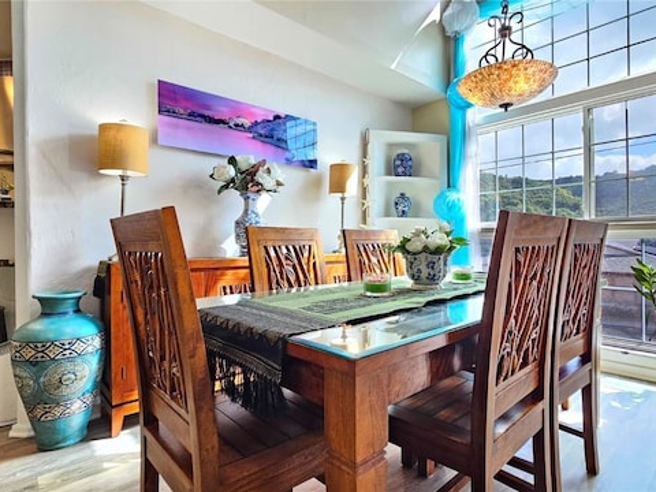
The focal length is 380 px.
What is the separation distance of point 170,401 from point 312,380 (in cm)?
38

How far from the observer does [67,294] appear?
6.32 feet

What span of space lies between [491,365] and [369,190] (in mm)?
2793

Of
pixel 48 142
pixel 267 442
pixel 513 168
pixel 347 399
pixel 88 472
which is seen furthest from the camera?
pixel 513 168

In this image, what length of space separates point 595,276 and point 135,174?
237cm

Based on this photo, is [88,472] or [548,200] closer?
[88,472]

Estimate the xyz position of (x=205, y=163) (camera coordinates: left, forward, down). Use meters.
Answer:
(0.85, 2.71, -0.58)

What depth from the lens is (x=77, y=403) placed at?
1854mm

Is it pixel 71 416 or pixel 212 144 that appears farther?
pixel 212 144

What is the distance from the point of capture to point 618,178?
2.72 metres

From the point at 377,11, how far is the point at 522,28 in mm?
1346

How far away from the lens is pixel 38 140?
2.09 metres

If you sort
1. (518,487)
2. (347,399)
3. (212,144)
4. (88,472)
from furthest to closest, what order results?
(212,144) > (88,472) > (518,487) > (347,399)

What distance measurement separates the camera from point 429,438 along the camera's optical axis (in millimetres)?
1026

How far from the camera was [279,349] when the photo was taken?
90 cm

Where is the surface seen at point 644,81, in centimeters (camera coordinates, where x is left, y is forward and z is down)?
(-221, 254, -115)

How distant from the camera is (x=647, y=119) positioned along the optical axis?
2613mm

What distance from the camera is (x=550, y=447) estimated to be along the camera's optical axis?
1190 mm

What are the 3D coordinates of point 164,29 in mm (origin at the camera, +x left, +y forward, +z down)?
(1056, 2526, -1410)

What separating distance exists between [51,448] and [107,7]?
239 cm

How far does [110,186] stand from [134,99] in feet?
1.87

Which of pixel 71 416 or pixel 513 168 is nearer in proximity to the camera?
pixel 71 416

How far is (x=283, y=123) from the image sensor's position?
3.04 meters
